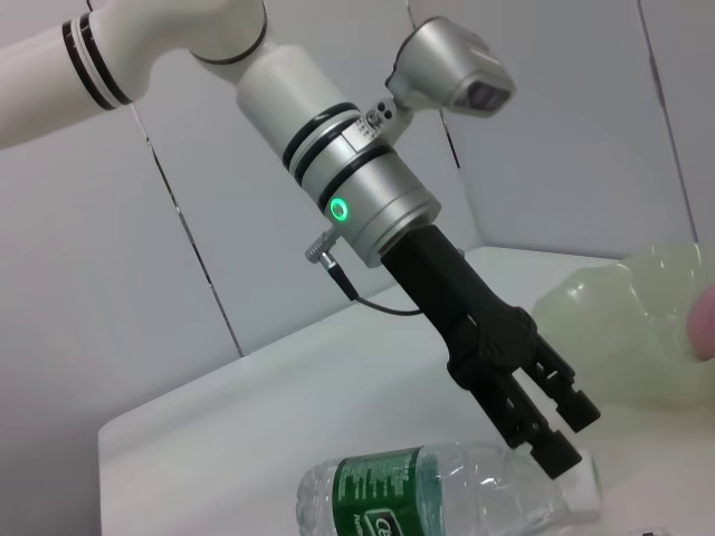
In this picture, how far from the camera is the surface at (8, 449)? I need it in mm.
867 mm.
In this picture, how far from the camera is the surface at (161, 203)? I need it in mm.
891 mm.
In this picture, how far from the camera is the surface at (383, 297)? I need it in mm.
977 mm.
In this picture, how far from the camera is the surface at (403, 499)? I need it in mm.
385 mm.
